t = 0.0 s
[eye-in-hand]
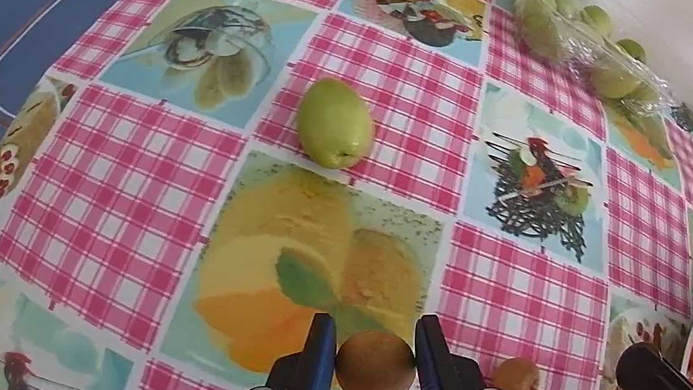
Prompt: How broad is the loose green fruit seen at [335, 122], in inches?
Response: about 1.7 inches

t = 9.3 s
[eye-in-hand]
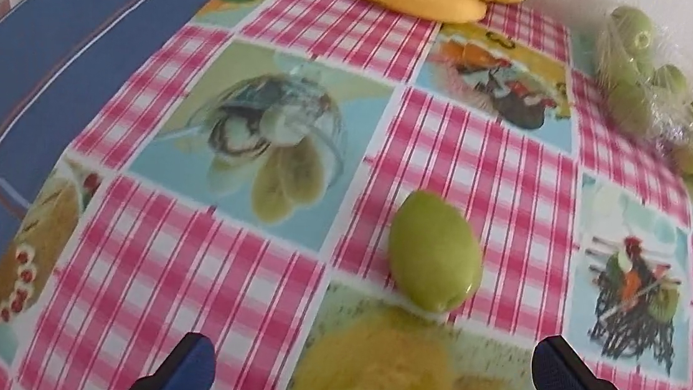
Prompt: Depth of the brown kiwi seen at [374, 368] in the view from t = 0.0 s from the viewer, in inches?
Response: about 4.3 inches

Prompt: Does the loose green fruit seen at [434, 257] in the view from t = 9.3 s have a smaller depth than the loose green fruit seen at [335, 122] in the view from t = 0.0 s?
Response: yes

